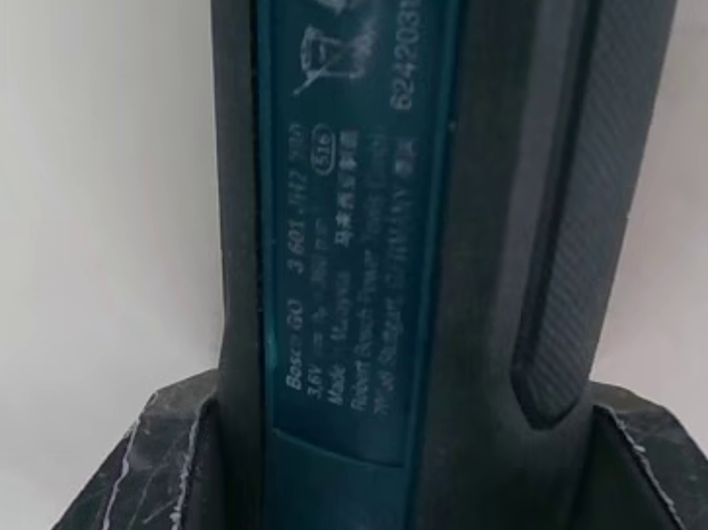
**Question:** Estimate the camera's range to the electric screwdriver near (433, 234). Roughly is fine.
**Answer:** 58 millimetres

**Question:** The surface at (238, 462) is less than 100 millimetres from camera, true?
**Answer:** yes

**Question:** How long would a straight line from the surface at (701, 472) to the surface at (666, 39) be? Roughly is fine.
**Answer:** 38 millimetres

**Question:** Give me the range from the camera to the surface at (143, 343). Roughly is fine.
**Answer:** 94 millimetres

